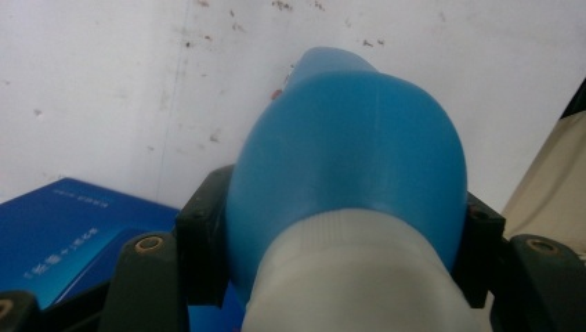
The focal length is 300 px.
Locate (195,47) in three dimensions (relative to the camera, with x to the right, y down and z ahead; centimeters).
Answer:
(-7.4, -8.9, 22.5)

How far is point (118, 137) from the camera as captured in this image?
247 mm

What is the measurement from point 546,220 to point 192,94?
474mm

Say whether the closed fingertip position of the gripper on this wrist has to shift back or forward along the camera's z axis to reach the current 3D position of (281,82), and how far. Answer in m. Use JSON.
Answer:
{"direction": "forward", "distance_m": 0.118}

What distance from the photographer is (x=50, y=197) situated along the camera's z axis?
233 millimetres

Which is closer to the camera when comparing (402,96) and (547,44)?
(402,96)

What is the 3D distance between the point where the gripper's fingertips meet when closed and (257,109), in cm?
14.1

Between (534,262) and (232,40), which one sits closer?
(534,262)

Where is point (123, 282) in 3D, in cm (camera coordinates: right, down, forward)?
(-3.4, 2.3, 6.0)

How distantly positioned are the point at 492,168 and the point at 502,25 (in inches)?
4.47

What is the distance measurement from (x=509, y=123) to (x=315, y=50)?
17.4cm

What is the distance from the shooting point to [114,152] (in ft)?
0.822

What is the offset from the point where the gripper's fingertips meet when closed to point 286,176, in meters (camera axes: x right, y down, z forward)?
(-0.011, -0.005, -0.038)

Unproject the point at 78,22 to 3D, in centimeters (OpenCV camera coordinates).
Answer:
(-15.9, -10.6, 22.0)

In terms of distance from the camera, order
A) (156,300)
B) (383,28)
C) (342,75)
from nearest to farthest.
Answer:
(156,300) < (342,75) < (383,28)

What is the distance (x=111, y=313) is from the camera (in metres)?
0.054

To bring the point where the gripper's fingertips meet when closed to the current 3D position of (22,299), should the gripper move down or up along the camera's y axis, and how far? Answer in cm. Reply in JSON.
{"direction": "down", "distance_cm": 1.8}

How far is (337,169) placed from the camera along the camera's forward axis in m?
0.072

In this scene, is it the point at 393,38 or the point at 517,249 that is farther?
the point at 393,38

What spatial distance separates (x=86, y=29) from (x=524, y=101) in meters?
0.348

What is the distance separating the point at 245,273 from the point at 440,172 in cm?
5.8

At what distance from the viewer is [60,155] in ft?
0.826

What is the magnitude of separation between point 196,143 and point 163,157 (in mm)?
32

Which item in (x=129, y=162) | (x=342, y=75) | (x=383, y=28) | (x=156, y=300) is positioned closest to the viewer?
(x=156, y=300)

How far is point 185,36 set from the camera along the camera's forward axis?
0.730 ft

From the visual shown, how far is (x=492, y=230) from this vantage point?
0.261 feet

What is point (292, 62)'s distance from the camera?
0.745ft
